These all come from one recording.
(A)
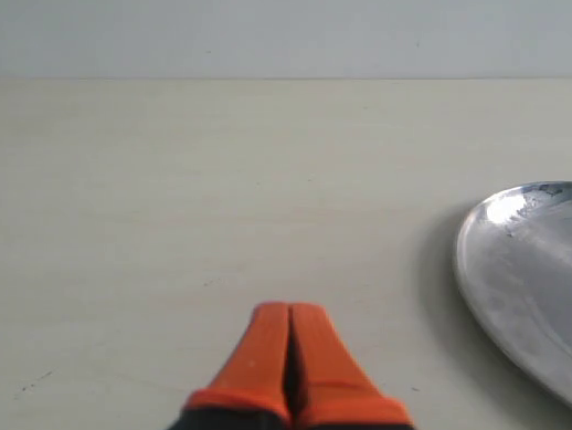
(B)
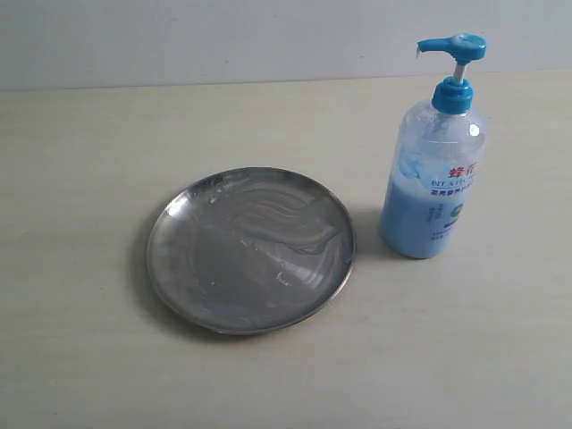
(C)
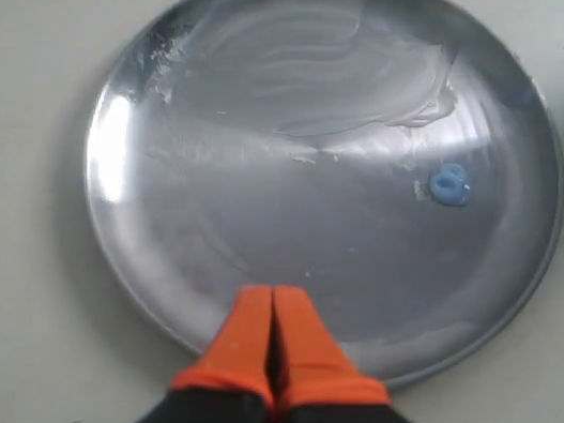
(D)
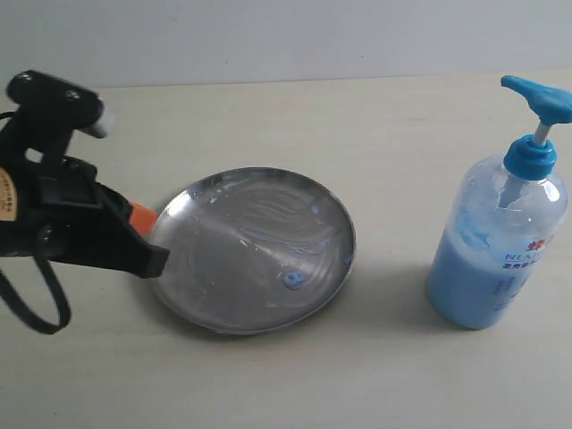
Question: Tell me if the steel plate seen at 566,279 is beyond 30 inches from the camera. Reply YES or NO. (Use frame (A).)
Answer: NO.

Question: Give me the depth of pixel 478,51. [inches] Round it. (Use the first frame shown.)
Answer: 26

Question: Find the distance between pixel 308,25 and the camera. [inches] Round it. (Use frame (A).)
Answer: 24

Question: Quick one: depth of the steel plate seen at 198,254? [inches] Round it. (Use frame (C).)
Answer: 11

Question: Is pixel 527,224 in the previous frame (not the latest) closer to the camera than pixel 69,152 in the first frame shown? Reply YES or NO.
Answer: YES.

